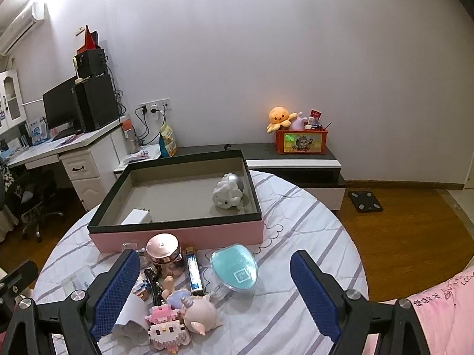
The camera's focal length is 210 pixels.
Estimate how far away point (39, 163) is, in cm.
116.0
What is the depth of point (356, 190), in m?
1.463
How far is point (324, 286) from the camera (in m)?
0.072
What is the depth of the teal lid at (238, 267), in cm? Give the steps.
True span ~ 4.9 cm
Endpoints: (218, 277), (255, 260)
Span in the image = sqrt((255 - 218)**2 + (277 - 260)**2) = 41 px
Depth = focal length * true span / span in the image = 210 * 4.9 / 41 = 25.1 cm
